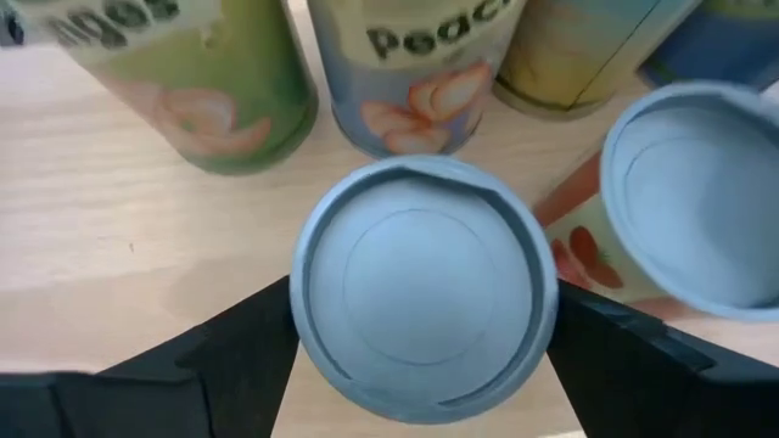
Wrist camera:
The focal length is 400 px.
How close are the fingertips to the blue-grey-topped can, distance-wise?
0.015 m from the fingertips.

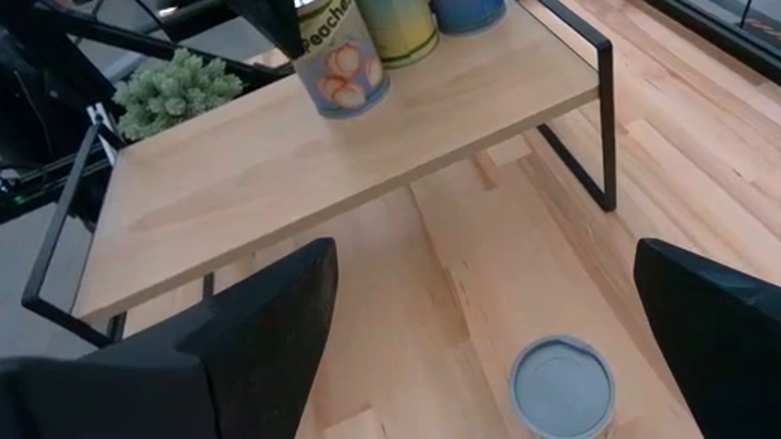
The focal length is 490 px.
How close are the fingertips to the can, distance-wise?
0.288 m from the fingertips.

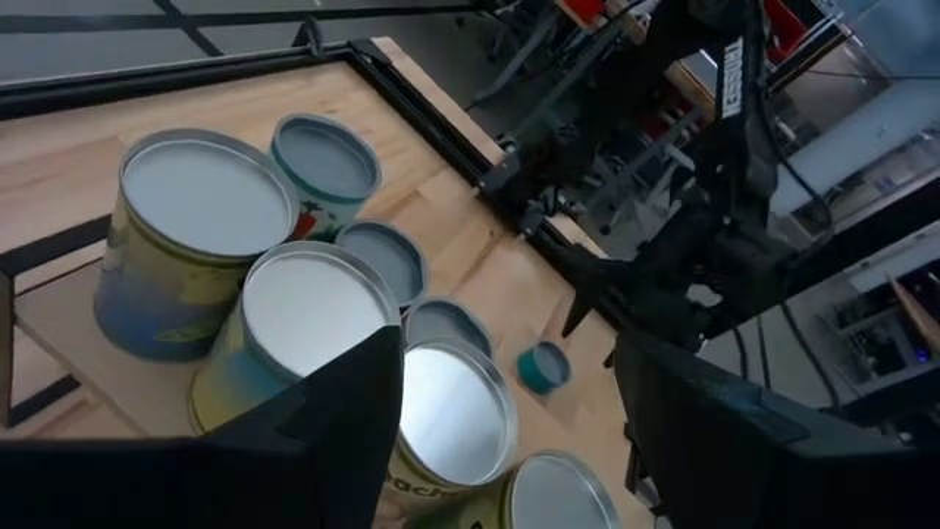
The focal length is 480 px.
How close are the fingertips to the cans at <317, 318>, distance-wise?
0.097 m from the fingertips.

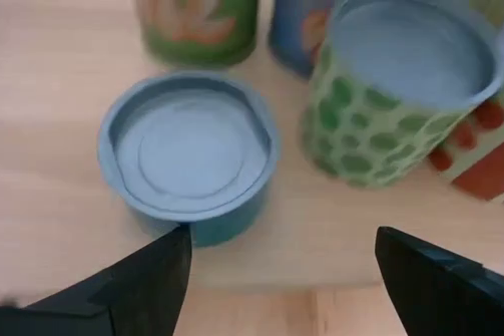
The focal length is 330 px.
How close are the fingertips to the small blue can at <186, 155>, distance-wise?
0.045 m from the fingertips.

